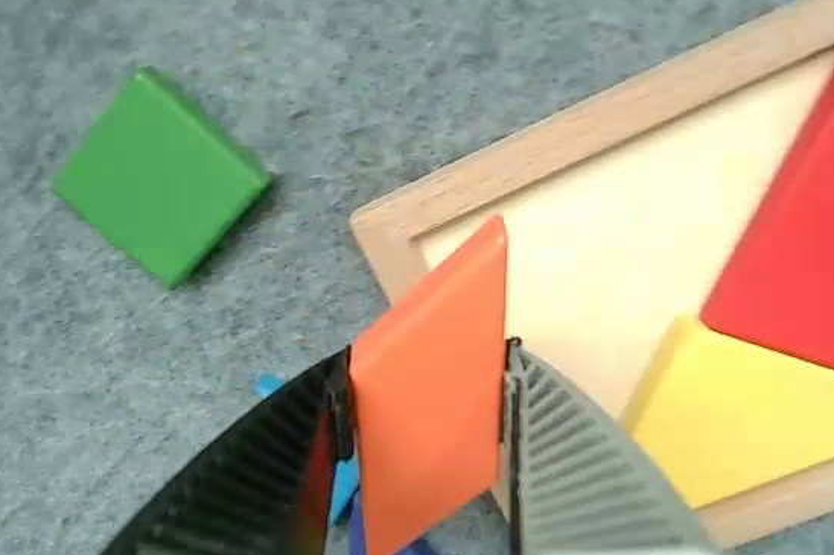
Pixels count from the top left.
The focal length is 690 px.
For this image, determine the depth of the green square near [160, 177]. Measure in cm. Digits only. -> 14.9
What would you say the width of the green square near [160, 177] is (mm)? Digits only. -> 36
